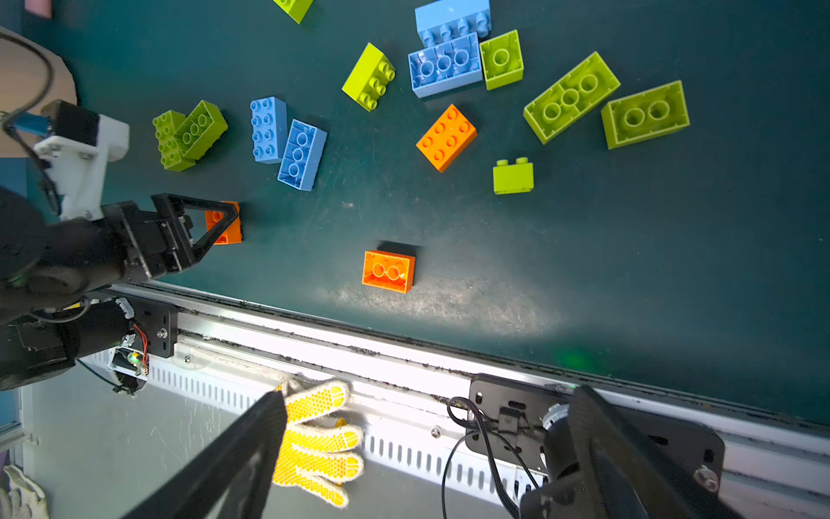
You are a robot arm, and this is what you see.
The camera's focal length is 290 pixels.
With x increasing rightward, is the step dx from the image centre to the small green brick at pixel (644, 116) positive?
Yes.
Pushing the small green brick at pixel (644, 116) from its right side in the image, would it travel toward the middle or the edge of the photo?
The middle.
